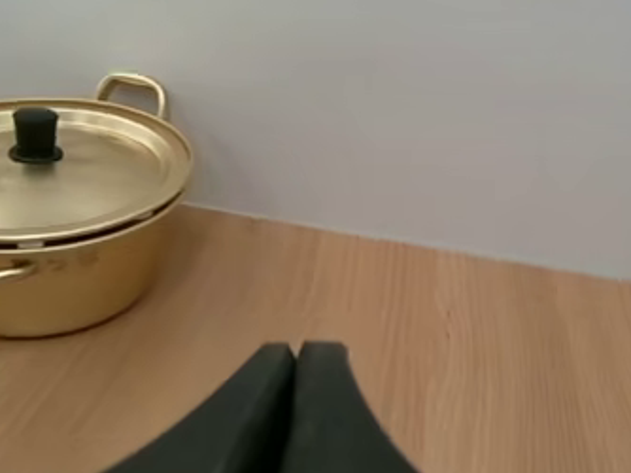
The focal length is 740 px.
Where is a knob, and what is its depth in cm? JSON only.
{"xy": [33, 120], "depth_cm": 38.4}
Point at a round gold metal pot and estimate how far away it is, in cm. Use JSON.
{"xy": [25, 243], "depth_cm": 33.1}
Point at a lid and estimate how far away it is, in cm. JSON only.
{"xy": [8, 171], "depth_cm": 38.0}
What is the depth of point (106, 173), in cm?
39.9
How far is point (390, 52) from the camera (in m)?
0.463
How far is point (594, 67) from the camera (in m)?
0.453
